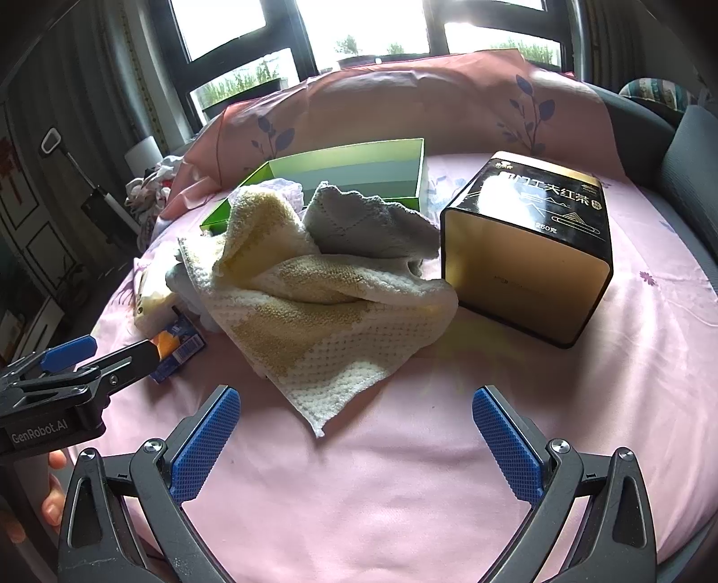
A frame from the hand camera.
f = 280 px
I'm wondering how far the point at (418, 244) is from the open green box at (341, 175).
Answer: about 27.4 cm
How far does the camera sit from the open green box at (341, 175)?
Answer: about 41.7 cm
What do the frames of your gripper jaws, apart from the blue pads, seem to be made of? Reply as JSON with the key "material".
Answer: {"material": "dark plastic or metal"}
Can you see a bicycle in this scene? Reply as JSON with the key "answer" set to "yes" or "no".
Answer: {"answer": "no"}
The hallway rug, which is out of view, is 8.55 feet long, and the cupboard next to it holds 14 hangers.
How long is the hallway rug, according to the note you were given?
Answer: The hallway rug is 8.55 feet long.
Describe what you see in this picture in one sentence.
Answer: A pink-covered surface in front of a window holds a crumpled white and yellow towel, a grey cloth, an open green box and a black and gold box with Chinese writing, with gripper jaws in the foreground.
